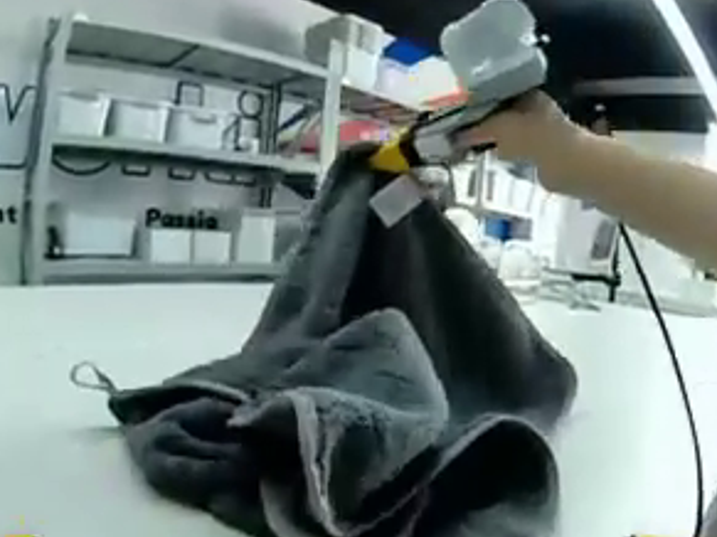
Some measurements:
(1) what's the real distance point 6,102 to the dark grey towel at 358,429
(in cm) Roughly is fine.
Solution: 286 centimeters
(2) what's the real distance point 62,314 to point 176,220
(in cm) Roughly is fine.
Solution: 236 centimeters
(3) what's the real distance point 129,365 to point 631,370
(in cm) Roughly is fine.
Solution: 69 centimeters
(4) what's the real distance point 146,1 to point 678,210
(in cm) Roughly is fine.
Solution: 320 centimeters
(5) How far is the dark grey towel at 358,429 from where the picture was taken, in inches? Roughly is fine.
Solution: 9 inches
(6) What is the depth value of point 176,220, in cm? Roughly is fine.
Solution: 299 centimeters
